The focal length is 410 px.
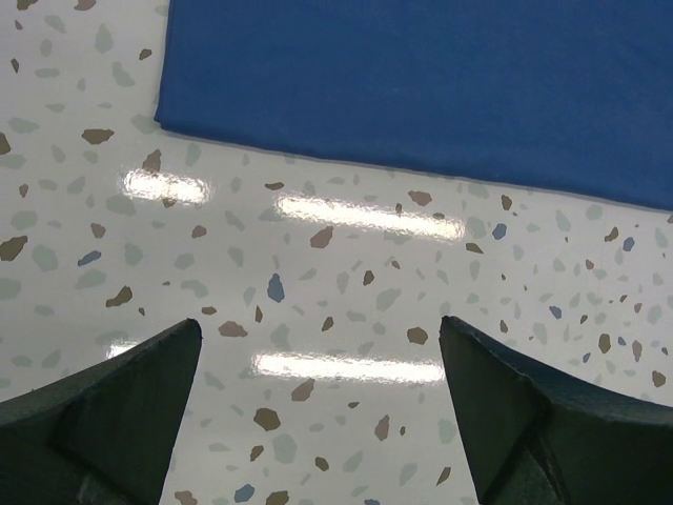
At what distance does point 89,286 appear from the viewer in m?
0.281

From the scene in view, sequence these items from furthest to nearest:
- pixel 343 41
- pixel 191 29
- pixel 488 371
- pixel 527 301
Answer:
pixel 527 301 > pixel 343 41 > pixel 191 29 > pixel 488 371

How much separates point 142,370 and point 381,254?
247 millimetres

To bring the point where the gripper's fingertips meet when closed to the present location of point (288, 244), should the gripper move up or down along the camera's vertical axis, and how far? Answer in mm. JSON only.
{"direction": "up", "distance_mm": 33}

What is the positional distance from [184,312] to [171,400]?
18.7 cm

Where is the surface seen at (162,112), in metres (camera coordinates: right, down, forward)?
(-0.128, -0.102, 0.288)

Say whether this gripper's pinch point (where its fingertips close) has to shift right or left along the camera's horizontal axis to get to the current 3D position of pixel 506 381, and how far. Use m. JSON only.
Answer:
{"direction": "right", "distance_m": 0.045}

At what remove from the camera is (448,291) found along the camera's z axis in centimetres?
34.9

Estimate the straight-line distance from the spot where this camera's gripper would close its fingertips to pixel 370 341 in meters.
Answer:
0.191

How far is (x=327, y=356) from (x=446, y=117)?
218 millimetres

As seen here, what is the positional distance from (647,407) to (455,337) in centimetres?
6.3

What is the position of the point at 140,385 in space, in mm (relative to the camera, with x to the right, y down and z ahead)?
(-51, 32, 101)

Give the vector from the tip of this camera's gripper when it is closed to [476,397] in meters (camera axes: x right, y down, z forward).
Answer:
(0.044, 0.014, -0.038)

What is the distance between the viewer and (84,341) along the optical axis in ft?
0.918

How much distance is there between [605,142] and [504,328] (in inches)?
7.81

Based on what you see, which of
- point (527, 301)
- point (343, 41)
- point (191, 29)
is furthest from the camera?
point (527, 301)

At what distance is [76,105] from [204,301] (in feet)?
0.526

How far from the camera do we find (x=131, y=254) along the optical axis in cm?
28.7

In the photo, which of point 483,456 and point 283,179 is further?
point 283,179

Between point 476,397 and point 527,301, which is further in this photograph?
point 527,301

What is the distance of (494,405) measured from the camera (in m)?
0.099

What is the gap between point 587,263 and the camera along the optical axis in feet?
1.263

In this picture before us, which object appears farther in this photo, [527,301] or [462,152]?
[527,301]

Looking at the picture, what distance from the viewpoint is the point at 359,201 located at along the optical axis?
0.329 metres

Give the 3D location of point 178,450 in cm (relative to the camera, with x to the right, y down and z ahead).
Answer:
(-12.0, 14.2, 29.5)

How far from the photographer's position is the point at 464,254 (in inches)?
13.88

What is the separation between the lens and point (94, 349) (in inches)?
11.07
